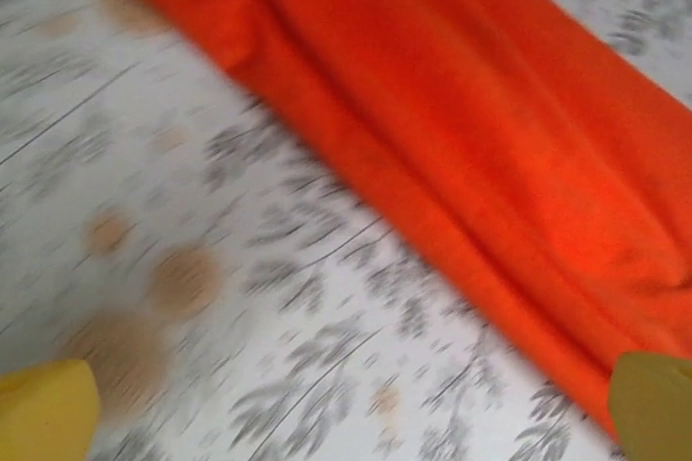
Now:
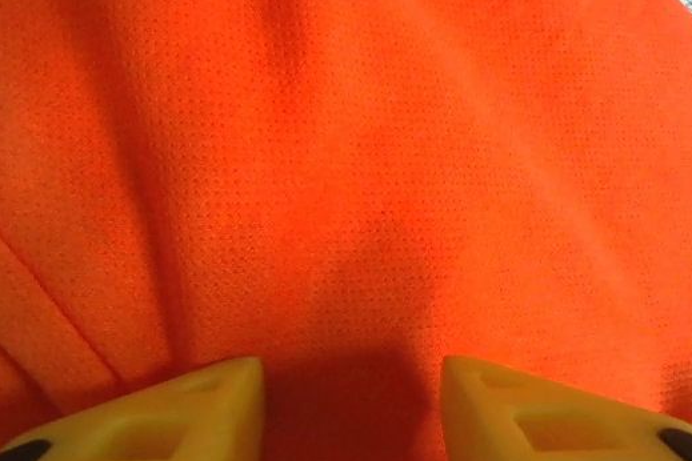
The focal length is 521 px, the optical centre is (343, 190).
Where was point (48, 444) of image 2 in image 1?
on the gripper
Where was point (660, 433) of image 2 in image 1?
on the gripper
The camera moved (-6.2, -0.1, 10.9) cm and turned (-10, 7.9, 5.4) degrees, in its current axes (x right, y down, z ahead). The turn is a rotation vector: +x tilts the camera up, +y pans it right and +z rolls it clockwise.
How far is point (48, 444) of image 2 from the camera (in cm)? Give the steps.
In image 1: it moves with the camera, so can't triangulate
Depth by eye ≈ 6.4 cm
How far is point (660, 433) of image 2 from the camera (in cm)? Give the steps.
In image 1: it moves with the camera, so can't triangulate
Depth by eye ≈ 6.4 cm
